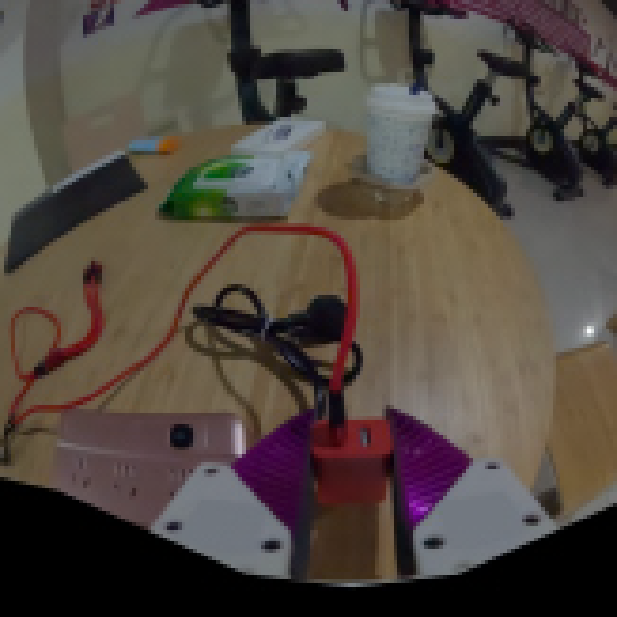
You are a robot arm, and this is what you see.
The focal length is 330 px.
**Question:** Depth to the spot at x=225, y=255, please. (in inches) Return JSON.
**Answer:** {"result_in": 14.2}

**Question:** Depth to the spot at x=312, y=391, please. (in inches) Return JSON.
**Answer:** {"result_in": 9.8}

**Question:** Depth to the spot at x=289, y=54, please. (in inches) Return JSON.
**Answer:** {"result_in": 29.8}

**Question:** Depth to the spot at x=244, y=448, please. (in inches) Return JSON.
**Answer:** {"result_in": 7.6}

